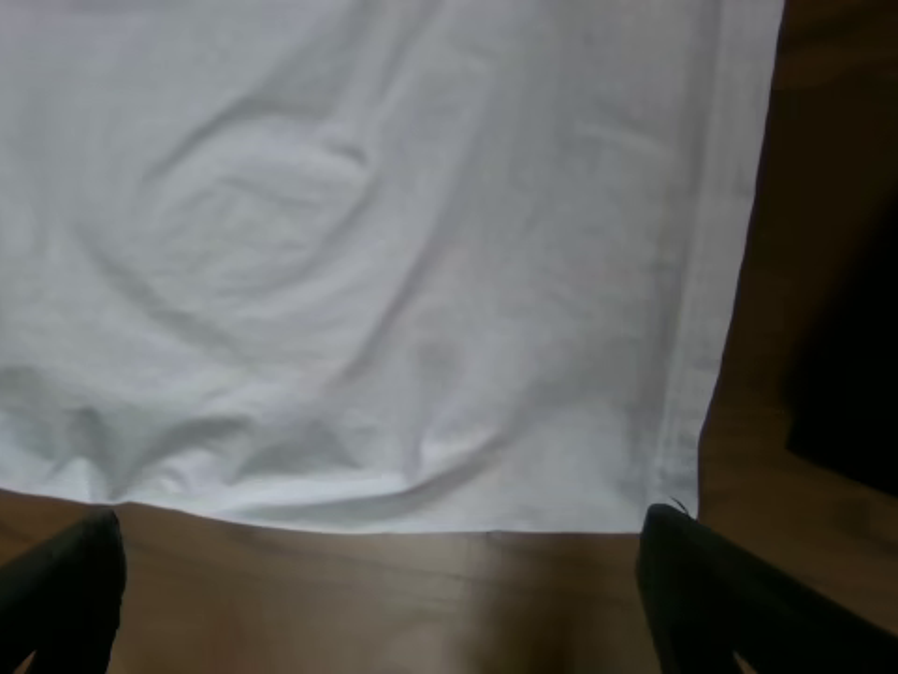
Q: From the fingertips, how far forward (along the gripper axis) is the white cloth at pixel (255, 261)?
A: 8.1 in.
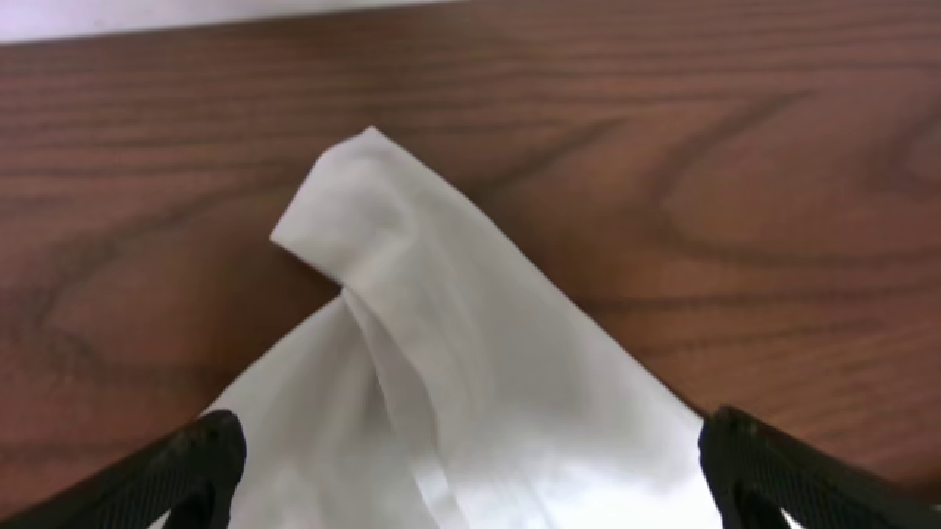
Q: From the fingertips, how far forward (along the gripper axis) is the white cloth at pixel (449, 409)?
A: 1.4 in.
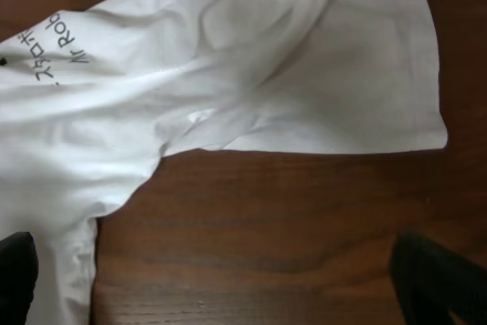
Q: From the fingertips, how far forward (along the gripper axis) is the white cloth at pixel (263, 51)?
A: 8.3 in.
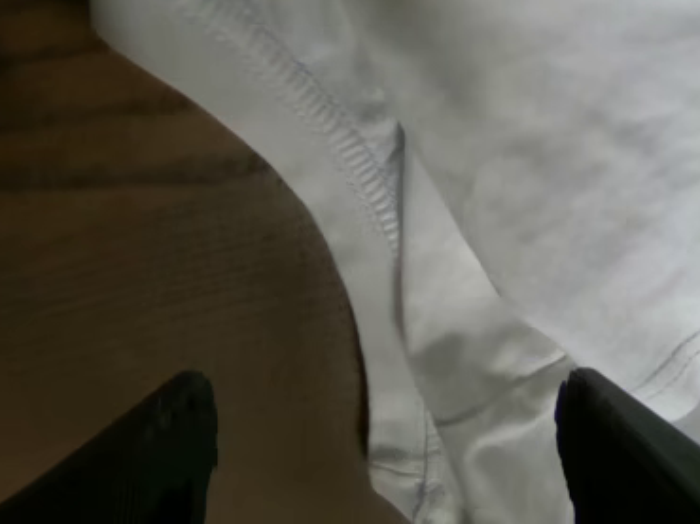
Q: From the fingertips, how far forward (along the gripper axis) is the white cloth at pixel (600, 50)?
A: 2.3 in.
